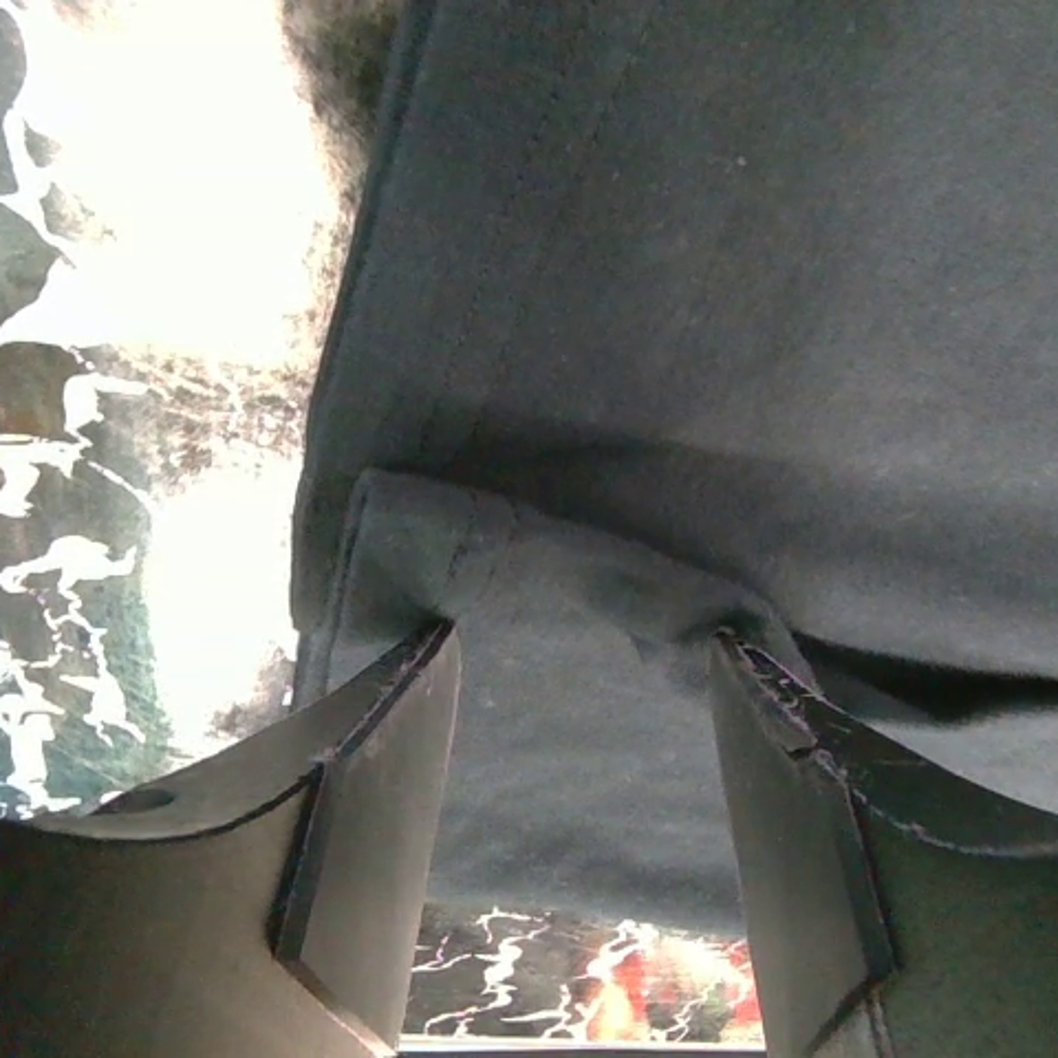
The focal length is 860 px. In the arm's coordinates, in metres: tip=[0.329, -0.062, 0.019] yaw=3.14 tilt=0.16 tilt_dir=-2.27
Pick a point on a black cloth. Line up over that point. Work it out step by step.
Black cloth: pixel (876, 309)
Going straight down, the gripper lands at: (580, 641)
Gap right in the picture ≈ 0.040 m
Gap up in the picture ≈ 0.061 m
Picture right, in the arm's axes = (cos(yaw), sin(yaw)) = (cos(3.14), sin(3.14)) = (-1.000, 0.002)
Picture up, in the arm's axes = (-sin(yaw), cos(yaw)) = (-0.002, -1.000)
Move = gap right · picture right + gap up · picture up = 0.040 · (-1.000, 0.002) + 0.061 · (-0.002, -1.000) = (-0.040, -0.061) m
New position = tip + move = (0.329, -0.062) + (-0.040, -0.061) = (0.289, -0.123) m
Length of the move = √((-0.040)² + (-0.061)²) = 0.073 m
Already lined up (within 0.02 m)? 0.073 ≥ 0.02, so no
